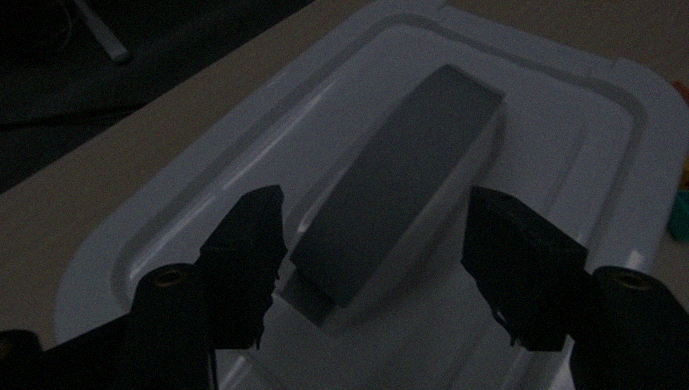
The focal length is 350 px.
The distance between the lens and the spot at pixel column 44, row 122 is 125 centimeters.
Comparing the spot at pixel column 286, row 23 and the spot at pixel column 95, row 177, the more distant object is the spot at pixel column 286, row 23.
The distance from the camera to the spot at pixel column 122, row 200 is 30 centimeters.
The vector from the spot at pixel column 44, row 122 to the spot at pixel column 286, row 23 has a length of 130 centimeters.
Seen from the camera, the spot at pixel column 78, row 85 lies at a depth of 135 centimeters.
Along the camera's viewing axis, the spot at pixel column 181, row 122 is 35 centimeters out.
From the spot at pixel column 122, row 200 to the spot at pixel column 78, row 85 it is 140 centimeters.
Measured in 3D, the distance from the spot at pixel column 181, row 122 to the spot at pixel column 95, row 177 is 9 centimeters.
